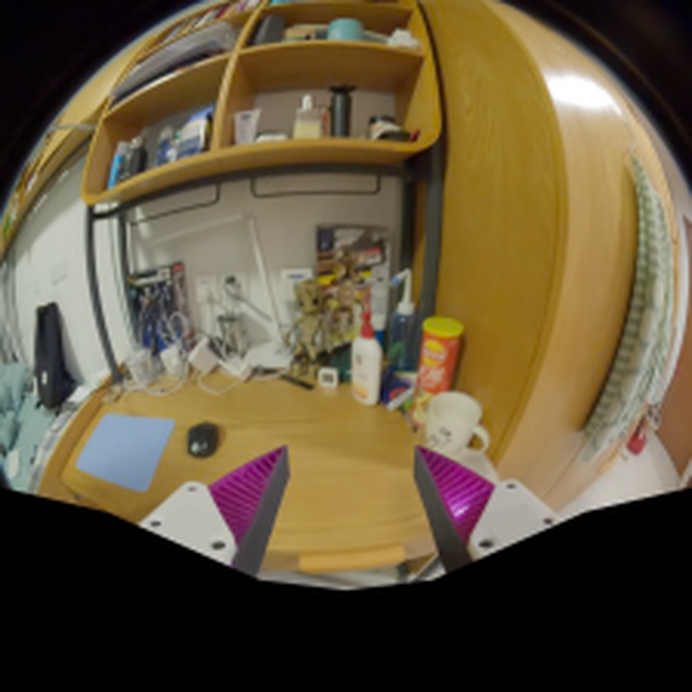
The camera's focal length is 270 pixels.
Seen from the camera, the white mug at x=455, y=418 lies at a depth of 42 centimeters.
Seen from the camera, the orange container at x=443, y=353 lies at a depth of 44 centimeters.
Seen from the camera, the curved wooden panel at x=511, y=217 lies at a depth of 31 centimeters.
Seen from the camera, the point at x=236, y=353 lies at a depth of 73 centimeters.
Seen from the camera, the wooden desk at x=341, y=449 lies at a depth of 47 centimeters.
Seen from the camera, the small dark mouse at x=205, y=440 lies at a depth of 44 centimeters.
